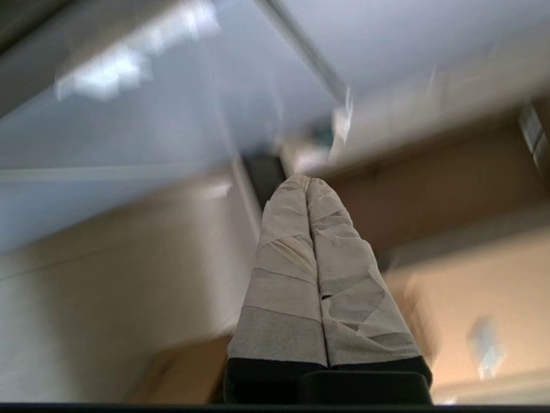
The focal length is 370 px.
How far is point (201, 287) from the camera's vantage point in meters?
2.15

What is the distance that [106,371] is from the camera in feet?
4.63

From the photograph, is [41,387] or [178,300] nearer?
[41,387]

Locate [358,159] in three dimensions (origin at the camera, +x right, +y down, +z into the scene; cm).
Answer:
(68.1, -38.6, 311.2)

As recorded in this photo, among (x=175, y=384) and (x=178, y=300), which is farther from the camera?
(x=178, y=300)

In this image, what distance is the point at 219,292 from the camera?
2.29m

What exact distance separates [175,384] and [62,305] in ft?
1.73

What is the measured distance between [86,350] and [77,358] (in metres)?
0.05

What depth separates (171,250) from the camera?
2017 mm

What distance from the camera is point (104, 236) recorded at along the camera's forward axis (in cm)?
162.1

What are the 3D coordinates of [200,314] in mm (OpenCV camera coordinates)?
(-404, 582, 2051)

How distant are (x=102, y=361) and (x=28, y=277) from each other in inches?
16.25

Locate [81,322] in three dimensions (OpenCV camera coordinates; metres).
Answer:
(-0.719, 0.429, 1.395)

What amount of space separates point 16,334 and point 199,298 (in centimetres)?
101.3

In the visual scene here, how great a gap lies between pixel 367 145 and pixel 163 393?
2.27 m

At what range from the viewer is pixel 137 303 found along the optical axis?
1.68 m

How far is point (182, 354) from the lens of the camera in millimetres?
1683

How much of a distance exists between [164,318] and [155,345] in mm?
139

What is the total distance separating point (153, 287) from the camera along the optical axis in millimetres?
1795

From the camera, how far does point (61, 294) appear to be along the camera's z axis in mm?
1360
